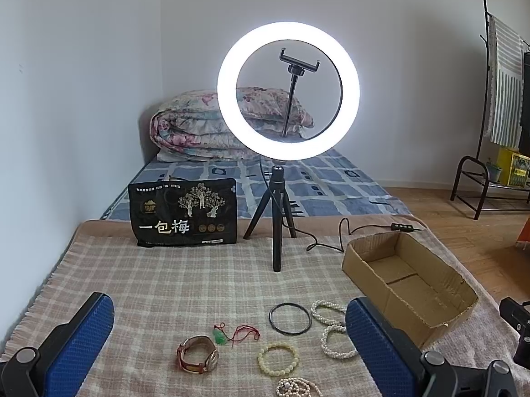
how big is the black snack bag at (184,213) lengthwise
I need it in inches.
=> approx. 9.3in
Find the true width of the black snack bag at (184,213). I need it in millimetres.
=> approx. 146mm
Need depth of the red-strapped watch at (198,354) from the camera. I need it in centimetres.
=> approx. 37.1cm
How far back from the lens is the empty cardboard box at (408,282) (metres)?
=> approx. 0.474m
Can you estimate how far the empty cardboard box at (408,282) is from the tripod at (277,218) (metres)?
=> approx. 0.308m
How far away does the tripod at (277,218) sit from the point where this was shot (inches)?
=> approx. 21.8in
